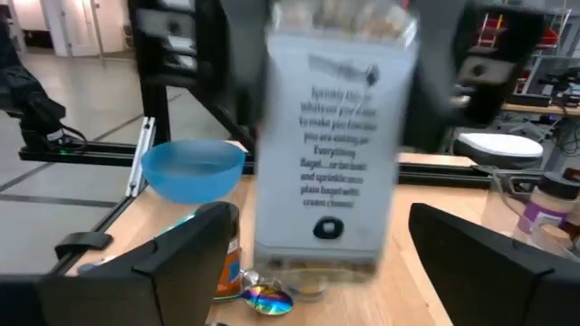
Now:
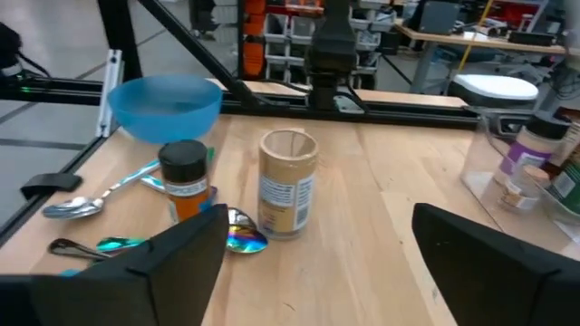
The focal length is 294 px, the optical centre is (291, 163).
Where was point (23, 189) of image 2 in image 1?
[56, 248]
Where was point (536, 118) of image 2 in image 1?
[547, 178]
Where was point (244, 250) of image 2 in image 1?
[270, 311]
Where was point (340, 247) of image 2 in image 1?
[365, 310]
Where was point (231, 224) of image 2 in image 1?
[257, 284]
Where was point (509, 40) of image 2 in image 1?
[507, 101]
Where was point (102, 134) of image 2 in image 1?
[131, 193]
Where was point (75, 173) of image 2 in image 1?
[106, 231]
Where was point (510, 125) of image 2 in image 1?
[521, 183]
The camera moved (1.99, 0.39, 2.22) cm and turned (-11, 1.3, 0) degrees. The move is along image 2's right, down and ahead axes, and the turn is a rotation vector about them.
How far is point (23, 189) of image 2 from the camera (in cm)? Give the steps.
Match in image 1: (56, 248)
Lens distortion: small
Without the rotation = (56, 248) rotated by (11, -1.3, 0) degrees = (54, 190)
Parallax in x = 54 - 23 = 31 px
Pixels from centre = 54 - 291 = -237 px
Depth = (focal length * move right - pixels from centre * move ahead) / parallax = (294 * 1.99 - (-237) * 2.22) / 31 = (585.06 - (-526.14)) / 31 = 1111.2 / 31 = 35.8 cm
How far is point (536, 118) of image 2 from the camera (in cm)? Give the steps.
Match in image 1: (547, 178)
Lens distortion: small
Without the rotation = (547, 178) rotated by (11, -1.3, 0) degrees = (538, 122)
Parallax in y = 122 - 118 = 4 px, too small to triangulate
Depth: about 37.6 cm
